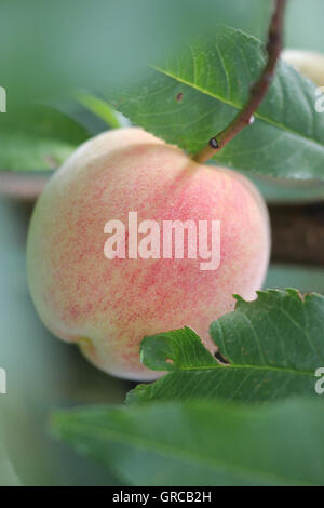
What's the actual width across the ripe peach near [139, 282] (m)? 0.061 m.
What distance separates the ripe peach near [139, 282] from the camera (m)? 0.222 m.
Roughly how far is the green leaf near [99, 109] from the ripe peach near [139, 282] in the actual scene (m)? 0.085 m.
